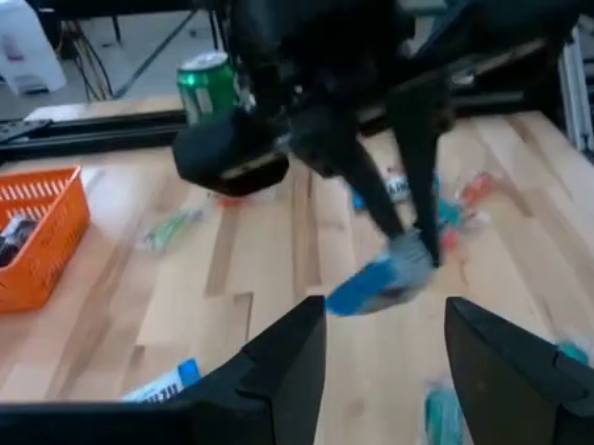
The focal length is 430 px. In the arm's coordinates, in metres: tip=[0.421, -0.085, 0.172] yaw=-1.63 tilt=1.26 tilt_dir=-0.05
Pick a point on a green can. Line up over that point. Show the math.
Green can: pixel (208, 80)
Going straight down, the gripper lands: below the picture
Error right in the picture ≈ -0.155 m
Error up in the picture ≈ 0.362 m
Picture right, in the arm's axes = (cos(yaw), sin(yaw)) = (cos(-1.63), sin(-1.63)) = (-0.059, -0.998)
Picture up, in the arm's axes = (-sin(yaw), cos(yaw)) = (0.998, -0.059)
Move = error right × picture right + error up × picture up = -0.155 × (-0.059, -0.998) + 0.362 × (0.998, -0.059) = (0.370, 0.133) m
New position = tip + move = (0.421, -0.085) + (0.370, 0.133) = (0.791, 0.048) m
Length of the move = √(0.370² + 0.133²) = 0.393 m
Lined up before the move (within 0.02 m)? 0.393 ≥ 0.02, so no
